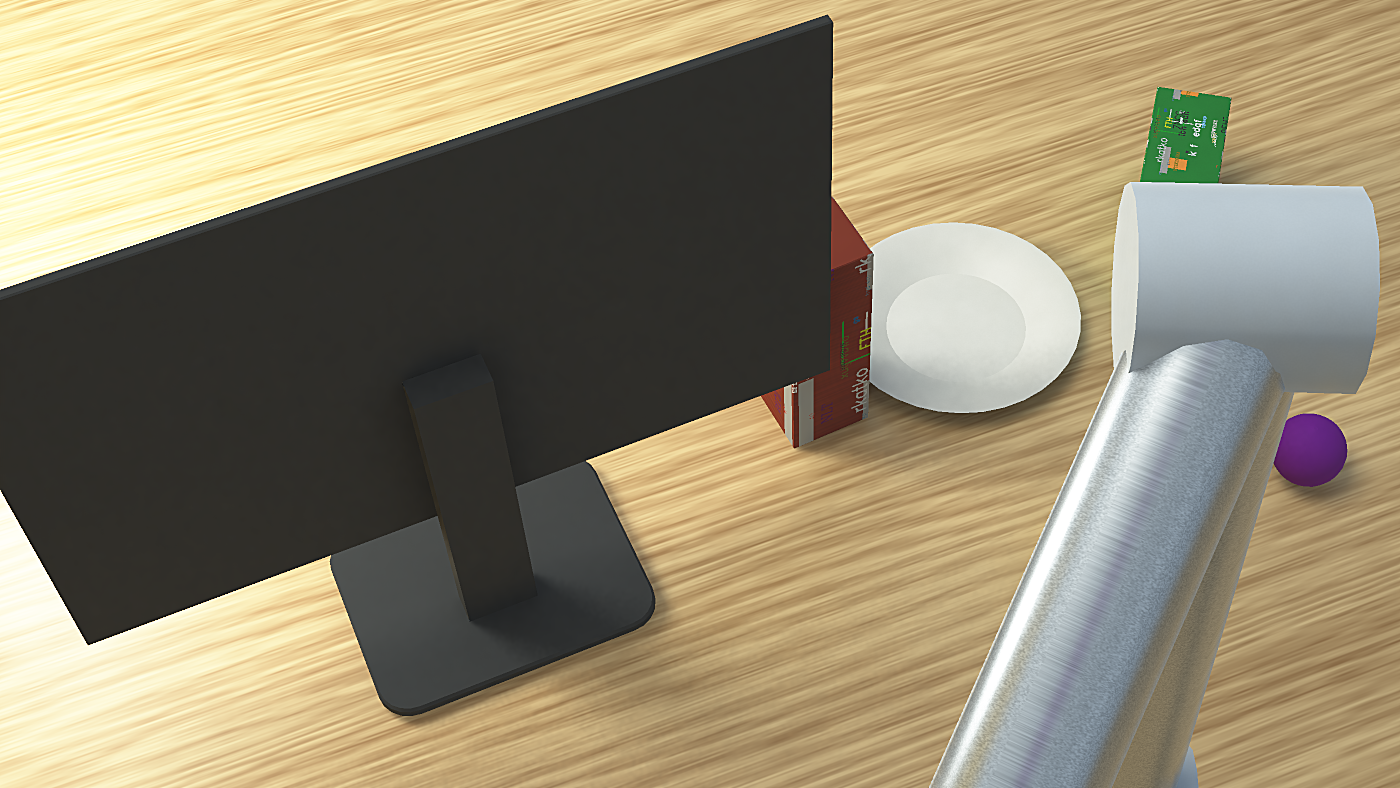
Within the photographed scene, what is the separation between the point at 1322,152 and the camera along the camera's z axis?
1808 millimetres

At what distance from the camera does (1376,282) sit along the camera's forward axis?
821 millimetres

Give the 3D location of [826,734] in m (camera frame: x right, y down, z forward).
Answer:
(0.092, 0.247, 1.488)

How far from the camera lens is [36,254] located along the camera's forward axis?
180.4cm

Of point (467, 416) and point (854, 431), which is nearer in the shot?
point (467, 416)

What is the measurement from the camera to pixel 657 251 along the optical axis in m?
1.354

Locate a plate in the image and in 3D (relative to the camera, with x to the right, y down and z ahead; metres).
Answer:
(968,318), at (0.224, -0.063, 1.709)

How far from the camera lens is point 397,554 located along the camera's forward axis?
1.586 metres

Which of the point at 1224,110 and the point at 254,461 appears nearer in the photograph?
the point at 254,461

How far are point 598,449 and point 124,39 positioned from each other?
2.528ft

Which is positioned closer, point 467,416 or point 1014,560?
point 467,416

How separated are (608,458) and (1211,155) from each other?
1.814ft

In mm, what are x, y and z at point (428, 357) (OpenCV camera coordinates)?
(-178, -24, 1341)

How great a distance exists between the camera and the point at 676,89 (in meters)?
1.247

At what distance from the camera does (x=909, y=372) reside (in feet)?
5.494

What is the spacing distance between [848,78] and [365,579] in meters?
0.665

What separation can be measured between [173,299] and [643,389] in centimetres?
37.5

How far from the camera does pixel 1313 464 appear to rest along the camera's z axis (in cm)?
155.9
